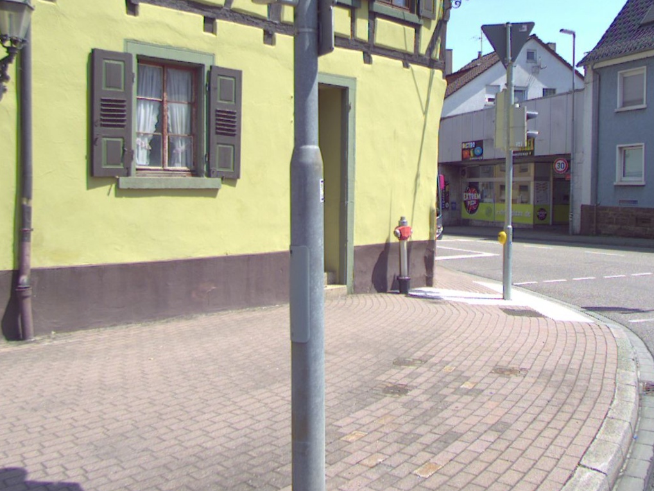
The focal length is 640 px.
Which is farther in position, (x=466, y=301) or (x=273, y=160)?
(x=466, y=301)

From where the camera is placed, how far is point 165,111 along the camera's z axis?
7.74m

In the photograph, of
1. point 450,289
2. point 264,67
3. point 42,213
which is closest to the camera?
point 42,213

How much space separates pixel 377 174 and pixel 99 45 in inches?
190

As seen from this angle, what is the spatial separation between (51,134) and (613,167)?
22.8 m

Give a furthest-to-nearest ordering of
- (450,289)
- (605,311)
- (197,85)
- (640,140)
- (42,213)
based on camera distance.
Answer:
(640,140), (450,289), (605,311), (197,85), (42,213)

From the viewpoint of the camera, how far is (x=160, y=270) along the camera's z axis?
7.68m

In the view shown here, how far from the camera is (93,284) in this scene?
281 inches

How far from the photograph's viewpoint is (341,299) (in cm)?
932

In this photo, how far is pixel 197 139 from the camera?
8.13 metres

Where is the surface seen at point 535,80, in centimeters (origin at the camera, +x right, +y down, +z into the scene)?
(1273, -973, 3855)

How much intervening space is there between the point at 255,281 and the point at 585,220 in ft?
68.5

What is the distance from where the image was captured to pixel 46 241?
22.4ft

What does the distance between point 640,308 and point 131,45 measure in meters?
7.86

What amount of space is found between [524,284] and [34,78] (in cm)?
930

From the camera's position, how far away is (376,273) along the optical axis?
408 inches

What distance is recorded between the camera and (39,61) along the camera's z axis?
260 inches

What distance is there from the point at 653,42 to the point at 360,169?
1736 centimetres

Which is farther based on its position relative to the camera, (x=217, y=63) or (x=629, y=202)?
(x=629, y=202)

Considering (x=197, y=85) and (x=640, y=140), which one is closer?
(x=197, y=85)

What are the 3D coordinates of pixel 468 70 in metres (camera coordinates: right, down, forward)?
(9.23, -11.05, 41.28)

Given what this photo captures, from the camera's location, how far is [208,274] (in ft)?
26.7

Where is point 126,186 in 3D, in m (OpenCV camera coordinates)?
(-2.34, -0.66, 7.34)
